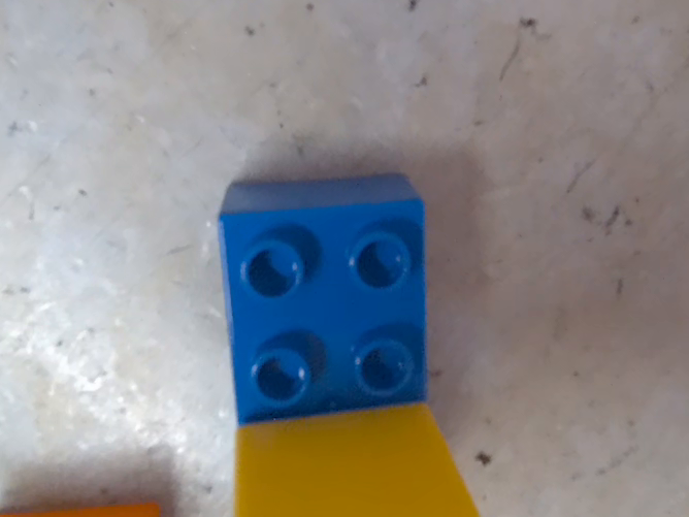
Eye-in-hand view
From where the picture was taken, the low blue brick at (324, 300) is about 0.11m away.
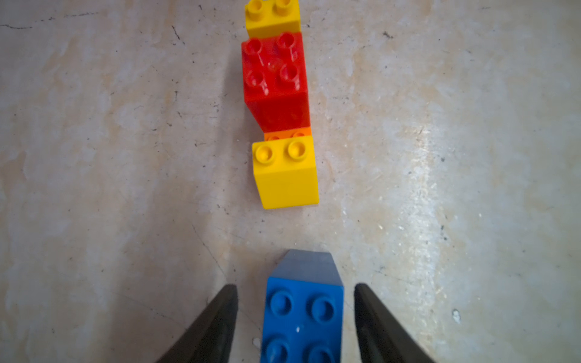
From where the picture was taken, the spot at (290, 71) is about 0.10m away.
